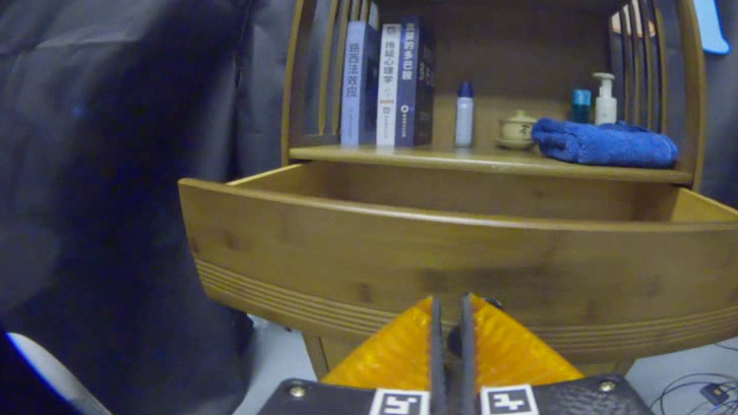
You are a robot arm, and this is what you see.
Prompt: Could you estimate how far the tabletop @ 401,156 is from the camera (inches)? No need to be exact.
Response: 15 in

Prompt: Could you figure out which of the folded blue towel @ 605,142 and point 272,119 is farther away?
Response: point 272,119

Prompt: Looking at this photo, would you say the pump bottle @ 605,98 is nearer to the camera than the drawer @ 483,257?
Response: nope

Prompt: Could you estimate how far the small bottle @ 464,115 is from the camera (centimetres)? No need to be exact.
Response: 57 cm

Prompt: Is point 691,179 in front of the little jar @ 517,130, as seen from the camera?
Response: yep

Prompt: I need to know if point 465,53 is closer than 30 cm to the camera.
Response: nope

